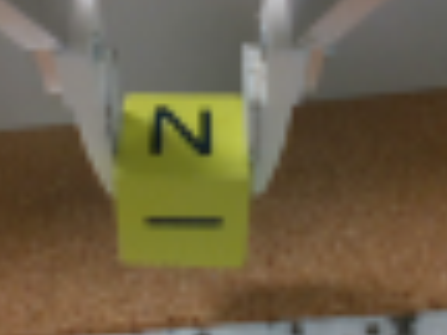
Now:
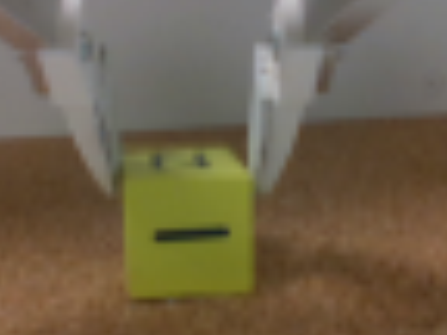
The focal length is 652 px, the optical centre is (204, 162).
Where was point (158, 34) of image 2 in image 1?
[200, 26]
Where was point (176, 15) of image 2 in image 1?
[216, 9]
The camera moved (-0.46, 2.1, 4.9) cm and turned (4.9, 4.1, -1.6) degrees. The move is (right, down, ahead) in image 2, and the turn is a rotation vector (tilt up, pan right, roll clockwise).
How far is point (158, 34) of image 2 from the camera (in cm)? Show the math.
Same point in image 1: (200, 26)
Lens distortion: small
With the camera's turn undone = (200, 26) rotated by (-4.9, -4.1, 1.6) degrees = (157, 82)
Parallax in y = 82 - 34 = 48 px
Pixels from centre = 82 - 162 = -80 px
Depth = (focal length × move down - pixels from centre × move ahead) / parallax = (652 × 2.1 - (-80) × 4.9) / 48 = (1369.2 - (-392)) / 48 = 1761.2 / 48 = 36.7 cm
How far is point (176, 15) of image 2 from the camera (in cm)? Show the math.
Same point in image 1: (216, 9)
Lens distortion: small
With the camera's turn undone = (216, 9) rotated by (-4.9, -4.1, 1.6) degrees = (173, 66)
Parallax in y = 66 - 15 = 51 px
Pixels from centre = 66 - 162 = -96 px
Depth = (focal length × move down - pixels from centre × move ahead) / parallax = (652 × 2.1 - (-96) × 4.9) / 51 = (1369.2 - (-470.4)) / 51 = 1839.6 / 51 = 36.1 cm
